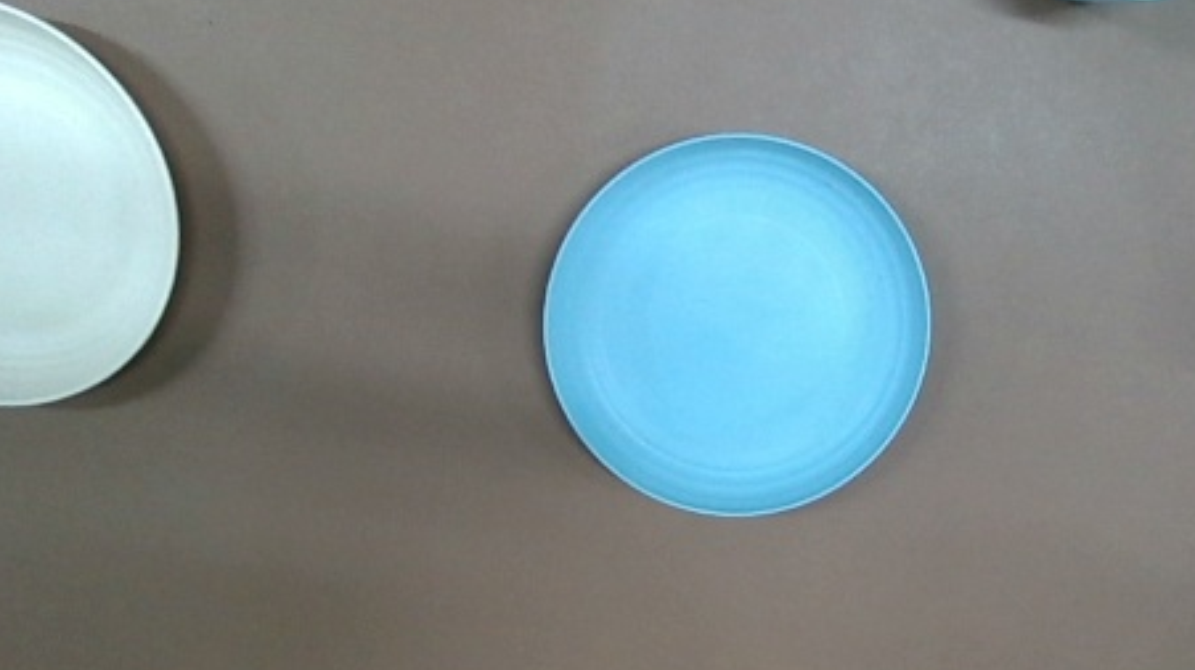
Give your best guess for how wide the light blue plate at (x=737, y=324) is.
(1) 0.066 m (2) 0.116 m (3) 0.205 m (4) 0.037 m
3
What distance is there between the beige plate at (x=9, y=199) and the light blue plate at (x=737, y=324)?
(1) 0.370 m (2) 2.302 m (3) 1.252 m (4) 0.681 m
1
